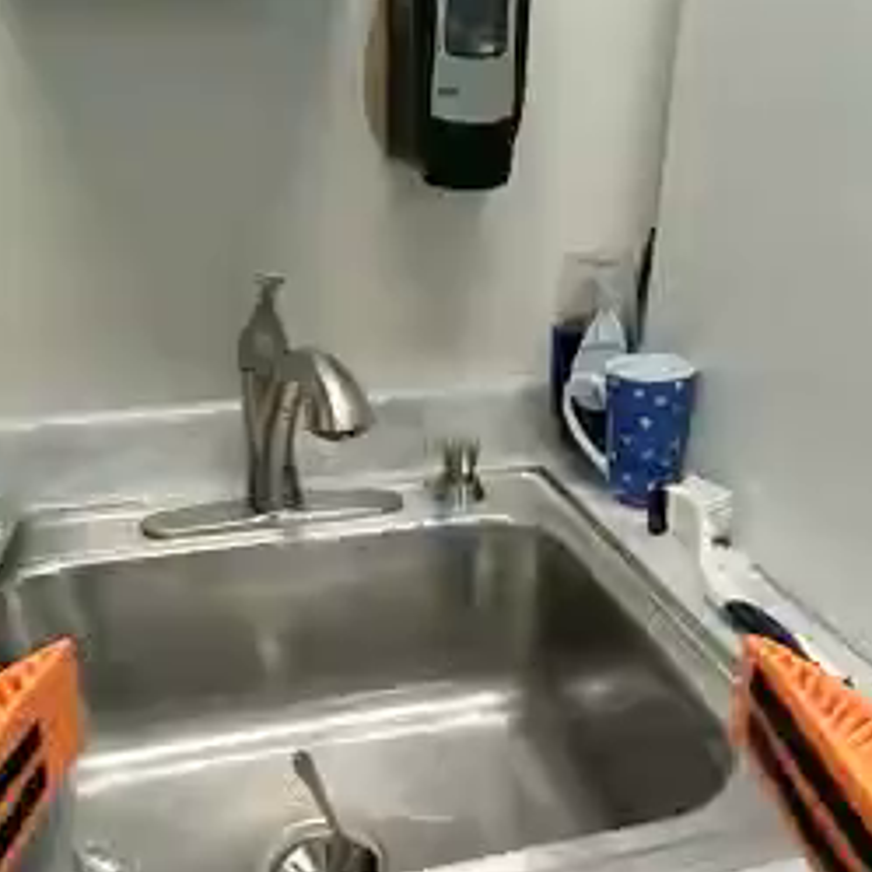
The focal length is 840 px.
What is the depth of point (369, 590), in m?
0.844
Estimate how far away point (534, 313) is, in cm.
95.2
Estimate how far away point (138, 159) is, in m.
0.791
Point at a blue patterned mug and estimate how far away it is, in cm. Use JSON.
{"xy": [646, 386], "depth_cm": 80.4}
